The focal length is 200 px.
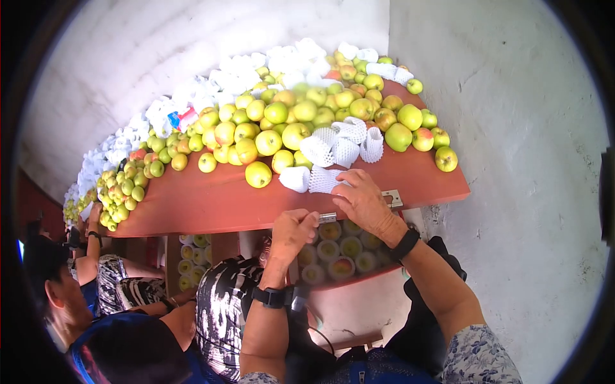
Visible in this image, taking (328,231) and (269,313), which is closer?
(269,313)

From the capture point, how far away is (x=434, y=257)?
0.914ft

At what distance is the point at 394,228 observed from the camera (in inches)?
12.44

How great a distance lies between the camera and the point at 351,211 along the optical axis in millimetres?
347

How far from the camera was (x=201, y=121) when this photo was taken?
1.732 ft

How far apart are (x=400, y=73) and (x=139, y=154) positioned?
1.202 m

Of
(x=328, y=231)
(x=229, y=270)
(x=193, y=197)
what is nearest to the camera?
(x=229, y=270)

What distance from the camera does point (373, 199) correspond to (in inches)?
12.92

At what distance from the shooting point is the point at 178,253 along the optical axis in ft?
2.315

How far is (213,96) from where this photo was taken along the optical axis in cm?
64.0

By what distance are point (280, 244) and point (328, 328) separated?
0.595 meters

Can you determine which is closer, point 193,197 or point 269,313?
point 269,313

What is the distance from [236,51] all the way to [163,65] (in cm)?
43.4

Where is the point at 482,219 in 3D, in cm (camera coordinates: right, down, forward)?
(45.4, 6.3, 39.0)

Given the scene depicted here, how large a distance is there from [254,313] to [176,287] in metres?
0.659

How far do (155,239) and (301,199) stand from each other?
39.90 inches

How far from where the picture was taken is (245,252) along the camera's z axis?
0.857m

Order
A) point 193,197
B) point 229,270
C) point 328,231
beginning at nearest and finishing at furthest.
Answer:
point 229,270 < point 193,197 < point 328,231

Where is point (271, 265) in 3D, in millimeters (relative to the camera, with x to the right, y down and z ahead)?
(-75, 116, 310)

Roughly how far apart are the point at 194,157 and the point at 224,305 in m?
0.519

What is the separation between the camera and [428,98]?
55.7 centimetres

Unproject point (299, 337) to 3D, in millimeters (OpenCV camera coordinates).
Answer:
(-35, 305, 345)

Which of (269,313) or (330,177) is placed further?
(330,177)
